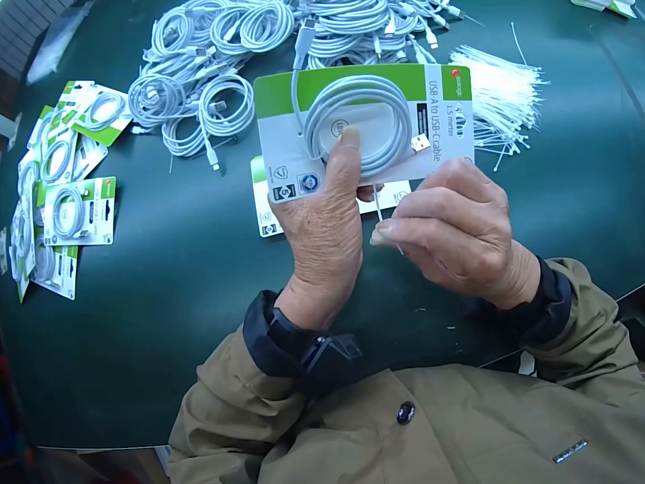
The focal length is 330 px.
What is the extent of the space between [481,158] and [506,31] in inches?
10.09

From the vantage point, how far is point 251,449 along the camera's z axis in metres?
0.275

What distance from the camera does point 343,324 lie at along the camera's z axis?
0.368 meters

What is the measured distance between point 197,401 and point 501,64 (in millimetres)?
574

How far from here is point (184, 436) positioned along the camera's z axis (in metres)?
0.256

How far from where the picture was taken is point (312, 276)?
25.5cm

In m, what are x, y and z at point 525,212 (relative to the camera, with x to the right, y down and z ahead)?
(0.255, -0.042, 0.353)

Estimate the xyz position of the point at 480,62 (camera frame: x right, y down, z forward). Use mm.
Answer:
(208, -263, 371)

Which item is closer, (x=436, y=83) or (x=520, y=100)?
(x=436, y=83)

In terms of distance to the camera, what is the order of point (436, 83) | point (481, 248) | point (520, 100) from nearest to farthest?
point (481, 248), point (436, 83), point (520, 100)

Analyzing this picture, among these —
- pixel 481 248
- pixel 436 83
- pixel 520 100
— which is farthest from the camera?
pixel 520 100

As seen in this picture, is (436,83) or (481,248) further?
(436,83)

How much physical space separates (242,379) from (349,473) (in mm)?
126

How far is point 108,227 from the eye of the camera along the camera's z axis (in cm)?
41.1

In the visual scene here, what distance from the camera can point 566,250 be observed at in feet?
1.097

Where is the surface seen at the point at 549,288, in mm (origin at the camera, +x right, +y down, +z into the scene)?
(207, 41, 243)

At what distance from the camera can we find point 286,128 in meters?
0.236

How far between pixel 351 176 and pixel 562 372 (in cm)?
32.4

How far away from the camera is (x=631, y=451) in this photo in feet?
0.385

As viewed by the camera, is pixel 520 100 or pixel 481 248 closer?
pixel 481 248

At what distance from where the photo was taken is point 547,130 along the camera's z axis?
0.357 metres

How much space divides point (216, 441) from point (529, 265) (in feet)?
1.122

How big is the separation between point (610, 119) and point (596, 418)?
1.530ft
